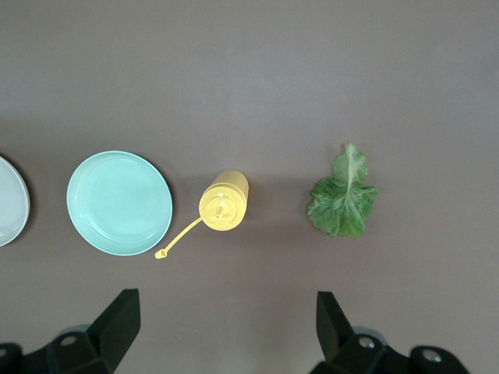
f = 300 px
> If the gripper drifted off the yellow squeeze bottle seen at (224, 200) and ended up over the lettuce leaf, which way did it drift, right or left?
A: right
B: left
A: right
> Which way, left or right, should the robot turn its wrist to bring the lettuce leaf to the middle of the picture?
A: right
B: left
A: right
